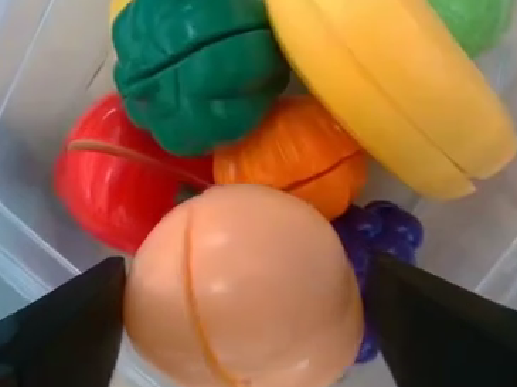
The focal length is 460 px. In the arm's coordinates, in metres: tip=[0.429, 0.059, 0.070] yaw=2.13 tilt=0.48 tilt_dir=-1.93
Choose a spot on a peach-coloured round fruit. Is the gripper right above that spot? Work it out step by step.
Peach-coloured round fruit: pixel (244, 304)
Going straight down, the gripper lands at: (242, 274)
Error right in the image ≈ 0.005 m
Error up in the image ≈ -0.002 m
Image right, in the arm's axes = (cos(yaw), sin(yaw)) = (cos(2.13), sin(2.13)) = (-0.531, 0.848)
Image up, in the arm's axes = (-sin(yaw), cos(yaw)) = (-0.848, -0.531)
Move = error right × image right + error up × image up = 0.005 × (-0.531, 0.848) + (-0.002) × (-0.848, -0.531) = (-0.001, 0.005) m
Target = tip + move = (0.429, 0.059) + (-0.001, 0.005) = (0.428, 0.064) m
Length of the move = √((-0.001)² + 0.005²) = 0.005 m
Lined up (within 0.02 m)? 0.005 < 0.02, so yes
